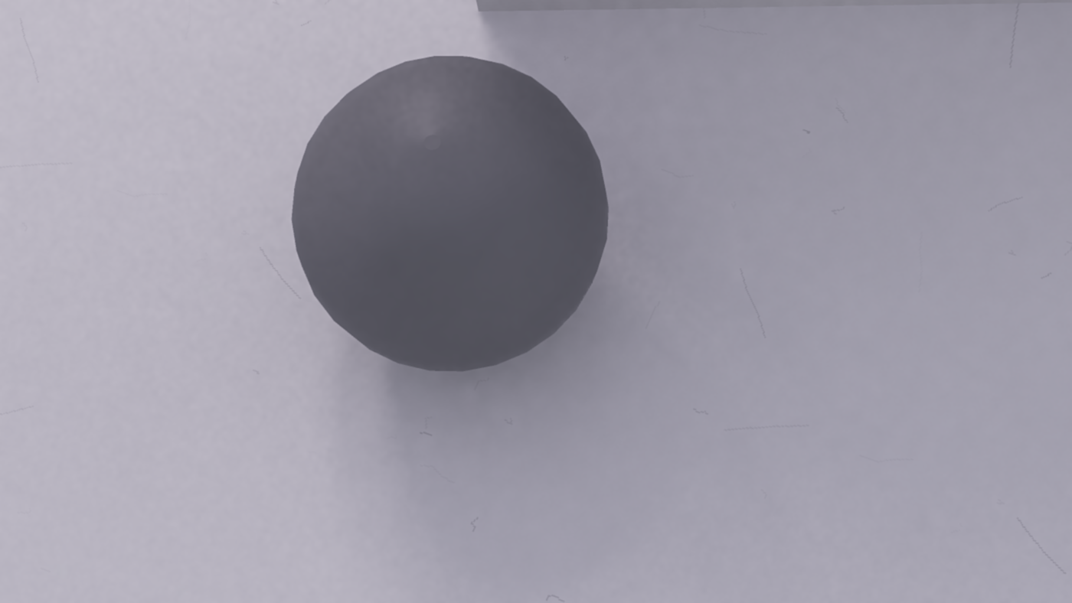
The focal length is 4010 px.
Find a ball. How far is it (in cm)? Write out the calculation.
Pixel: (450, 213)
Endpoints: (294, 243), (604, 183)
Span in pixels = sqrt((604 - 294)**2 + (243 - 183)**2) = 316 px
Actual span ~ 5.6 cm
Depth = focal length * actual span / span in pixels = 4010 * 5.6 / 316 = 71.1 cm
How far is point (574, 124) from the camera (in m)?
0.71
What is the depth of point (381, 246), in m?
0.69
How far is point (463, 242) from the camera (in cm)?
69.1
